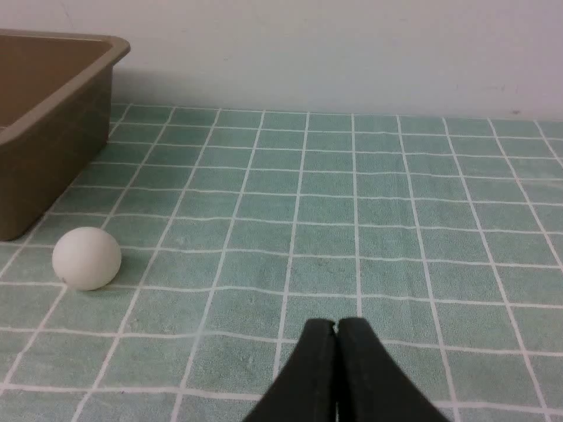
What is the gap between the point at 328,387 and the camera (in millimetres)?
86

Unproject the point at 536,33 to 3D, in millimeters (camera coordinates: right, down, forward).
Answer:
(257, -180, 525)

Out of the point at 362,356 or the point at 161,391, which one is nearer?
the point at 362,356

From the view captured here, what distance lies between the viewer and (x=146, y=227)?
419 millimetres

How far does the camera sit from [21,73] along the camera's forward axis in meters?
0.528

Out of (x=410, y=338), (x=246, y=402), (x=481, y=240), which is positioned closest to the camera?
(x=246, y=402)

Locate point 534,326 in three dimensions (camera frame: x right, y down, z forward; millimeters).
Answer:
(158, 72, 323)

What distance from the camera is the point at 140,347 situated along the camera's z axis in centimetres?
32.1

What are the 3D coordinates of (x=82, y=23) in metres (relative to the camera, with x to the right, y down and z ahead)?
(-0.204, -0.194, 0.572)

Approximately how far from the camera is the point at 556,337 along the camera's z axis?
1.033 feet

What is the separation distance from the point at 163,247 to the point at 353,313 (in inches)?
5.95

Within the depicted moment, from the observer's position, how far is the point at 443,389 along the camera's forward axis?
0.287m

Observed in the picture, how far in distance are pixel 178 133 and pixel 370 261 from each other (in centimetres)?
26.7

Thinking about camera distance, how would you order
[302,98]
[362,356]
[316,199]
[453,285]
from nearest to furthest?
[362,356] < [453,285] < [316,199] < [302,98]

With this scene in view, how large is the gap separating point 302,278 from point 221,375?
0.307 ft

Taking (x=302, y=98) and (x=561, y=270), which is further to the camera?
(x=302, y=98)

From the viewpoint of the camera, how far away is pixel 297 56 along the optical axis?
567 millimetres

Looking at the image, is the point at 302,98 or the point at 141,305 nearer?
the point at 141,305

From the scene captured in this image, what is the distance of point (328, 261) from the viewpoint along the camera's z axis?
1.247 feet

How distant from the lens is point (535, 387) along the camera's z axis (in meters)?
0.286

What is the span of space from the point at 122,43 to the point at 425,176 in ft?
0.981

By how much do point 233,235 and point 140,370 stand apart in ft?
0.431

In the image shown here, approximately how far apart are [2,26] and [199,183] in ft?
0.972
